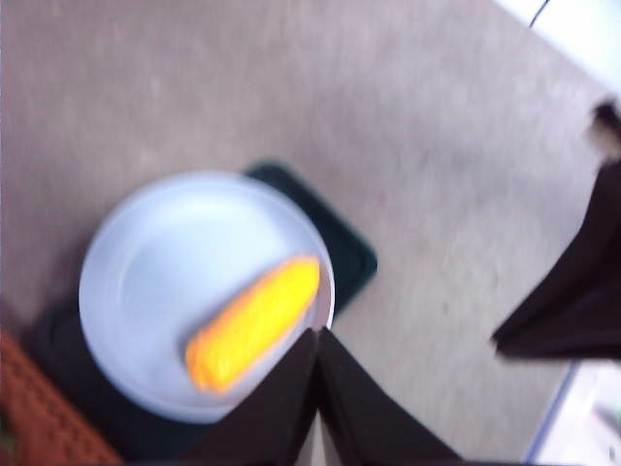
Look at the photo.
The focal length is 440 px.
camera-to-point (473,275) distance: 18.6 inches
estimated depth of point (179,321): 14.6 inches
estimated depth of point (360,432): 2.9 inches
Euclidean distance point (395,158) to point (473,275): 6.4 inches
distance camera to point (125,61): 19.5 inches
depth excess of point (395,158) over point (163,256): 5.1 inches
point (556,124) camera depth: 24.9 inches
